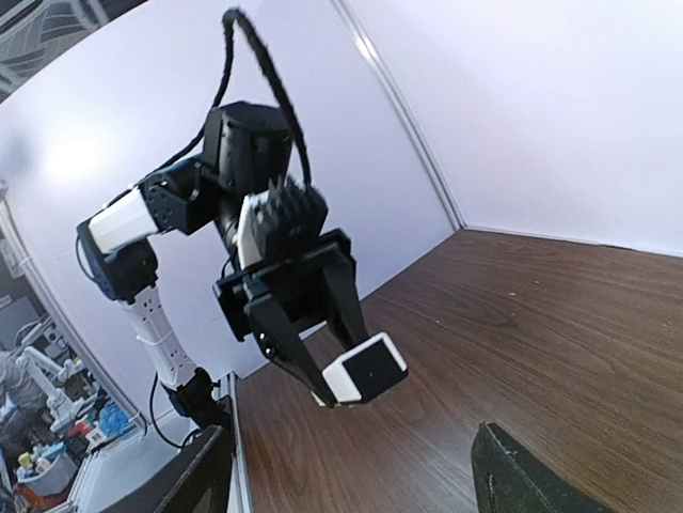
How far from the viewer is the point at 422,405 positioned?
461 millimetres

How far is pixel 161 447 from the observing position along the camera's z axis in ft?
2.17

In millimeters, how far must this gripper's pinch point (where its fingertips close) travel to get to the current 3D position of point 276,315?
129

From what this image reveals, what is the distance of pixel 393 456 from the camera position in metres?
0.40

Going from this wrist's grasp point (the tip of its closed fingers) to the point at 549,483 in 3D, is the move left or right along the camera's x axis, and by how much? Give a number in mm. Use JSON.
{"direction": "right", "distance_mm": 41}

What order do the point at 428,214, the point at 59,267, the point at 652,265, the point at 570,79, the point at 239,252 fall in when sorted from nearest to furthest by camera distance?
the point at 239,252 < the point at 652,265 < the point at 570,79 < the point at 59,267 < the point at 428,214

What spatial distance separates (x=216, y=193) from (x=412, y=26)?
25.93 inches

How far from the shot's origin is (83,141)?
66.5cm

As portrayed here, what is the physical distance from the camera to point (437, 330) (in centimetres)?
60.0

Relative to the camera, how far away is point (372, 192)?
0.92m

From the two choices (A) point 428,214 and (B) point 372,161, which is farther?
(A) point 428,214

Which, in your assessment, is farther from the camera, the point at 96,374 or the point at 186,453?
the point at 96,374

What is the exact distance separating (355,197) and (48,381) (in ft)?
4.55

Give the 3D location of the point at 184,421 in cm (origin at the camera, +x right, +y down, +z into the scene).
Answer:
(-38.3, 39.3, 73.3)

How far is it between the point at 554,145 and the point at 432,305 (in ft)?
1.24

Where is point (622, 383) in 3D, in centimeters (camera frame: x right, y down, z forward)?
(30.6, 14.3, 30.3)

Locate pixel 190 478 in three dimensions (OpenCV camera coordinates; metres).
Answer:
(-0.035, 0.050, 0.065)

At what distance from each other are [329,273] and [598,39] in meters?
0.50

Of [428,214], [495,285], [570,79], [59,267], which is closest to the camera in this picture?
[570,79]

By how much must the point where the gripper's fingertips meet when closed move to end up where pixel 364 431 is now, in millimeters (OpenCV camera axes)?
(23, 194, 377)

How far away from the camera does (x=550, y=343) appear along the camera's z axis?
42.6 cm

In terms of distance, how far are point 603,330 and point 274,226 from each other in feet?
1.45

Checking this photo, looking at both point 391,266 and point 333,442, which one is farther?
point 391,266

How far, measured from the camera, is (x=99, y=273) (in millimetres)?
428

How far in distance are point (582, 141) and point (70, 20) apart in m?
2.81

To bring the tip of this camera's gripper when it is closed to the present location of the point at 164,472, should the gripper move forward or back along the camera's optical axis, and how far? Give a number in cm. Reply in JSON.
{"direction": "back", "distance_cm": 2.8}

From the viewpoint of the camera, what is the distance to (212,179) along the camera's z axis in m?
0.28
